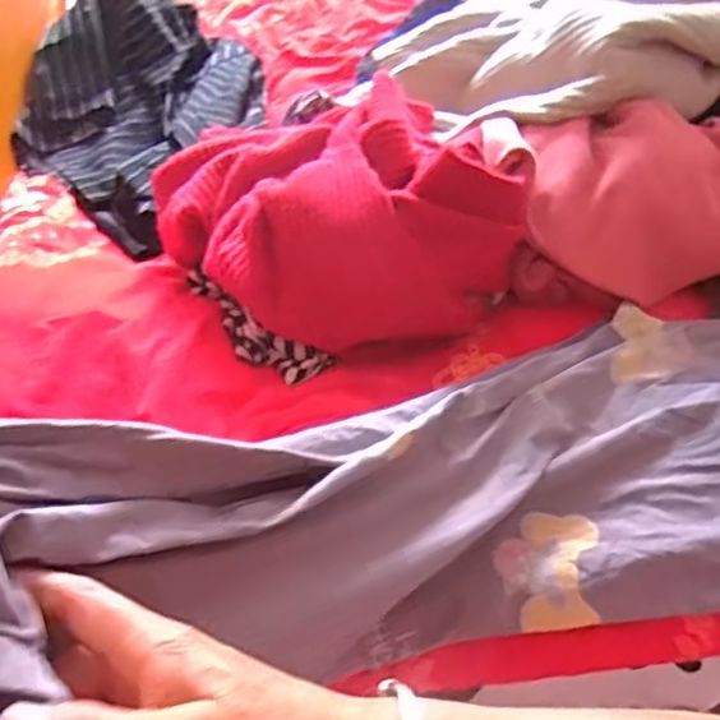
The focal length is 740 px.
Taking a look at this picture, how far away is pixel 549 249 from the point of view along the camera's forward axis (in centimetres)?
64.7

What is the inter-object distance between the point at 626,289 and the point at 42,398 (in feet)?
1.639

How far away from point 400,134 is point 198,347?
0.265 meters

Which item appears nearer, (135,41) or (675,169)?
(675,169)

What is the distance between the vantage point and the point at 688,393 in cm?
56.9

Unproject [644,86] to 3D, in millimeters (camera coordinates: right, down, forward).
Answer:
(260, -251, 681)

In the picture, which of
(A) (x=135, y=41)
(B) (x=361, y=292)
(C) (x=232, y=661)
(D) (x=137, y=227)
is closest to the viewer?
(C) (x=232, y=661)

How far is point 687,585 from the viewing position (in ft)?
1.551

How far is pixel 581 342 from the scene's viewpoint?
2.002 feet

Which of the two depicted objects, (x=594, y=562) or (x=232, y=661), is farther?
(x=594, y=562)

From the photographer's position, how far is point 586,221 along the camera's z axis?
0.635 meters

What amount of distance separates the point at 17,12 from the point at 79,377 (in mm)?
744

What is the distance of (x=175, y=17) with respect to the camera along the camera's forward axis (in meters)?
1.085

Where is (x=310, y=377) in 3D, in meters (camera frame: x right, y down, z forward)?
(-0.043, 0.015, 0.657)

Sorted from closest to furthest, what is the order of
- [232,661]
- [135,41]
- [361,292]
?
[232,661], [361,292], [135,41]

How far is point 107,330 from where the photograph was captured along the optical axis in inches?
26.20

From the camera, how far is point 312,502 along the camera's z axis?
0.374 metres

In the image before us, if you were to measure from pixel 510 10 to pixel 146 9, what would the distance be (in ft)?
1.762

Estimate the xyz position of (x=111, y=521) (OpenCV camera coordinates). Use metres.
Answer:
(-0.100, 0.065, 0.299)

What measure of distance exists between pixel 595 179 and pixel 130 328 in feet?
1.400

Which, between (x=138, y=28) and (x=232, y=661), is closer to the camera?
(x=232, y=661)

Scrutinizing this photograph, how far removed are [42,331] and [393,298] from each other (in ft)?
1.005

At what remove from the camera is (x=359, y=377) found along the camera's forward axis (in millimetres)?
654
